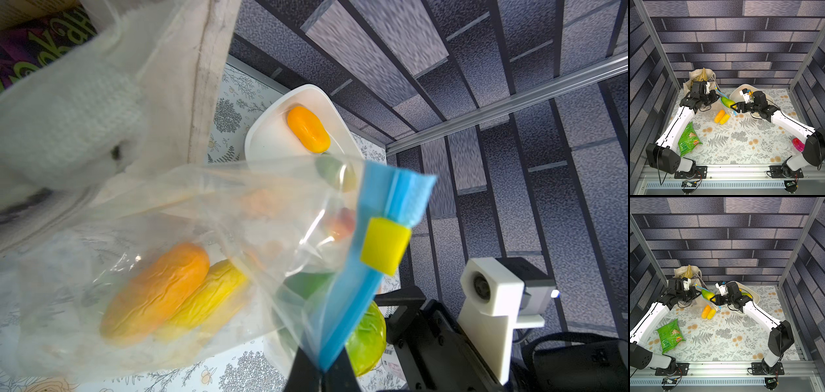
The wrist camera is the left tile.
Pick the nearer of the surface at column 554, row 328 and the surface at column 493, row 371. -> The surface at column 493, row 371.
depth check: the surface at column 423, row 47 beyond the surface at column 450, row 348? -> Yes.
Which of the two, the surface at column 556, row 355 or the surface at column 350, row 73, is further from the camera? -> The surface at column 350, row 73.
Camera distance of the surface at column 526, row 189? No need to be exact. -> About 24 in.
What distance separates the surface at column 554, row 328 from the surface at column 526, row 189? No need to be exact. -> About 13 in.
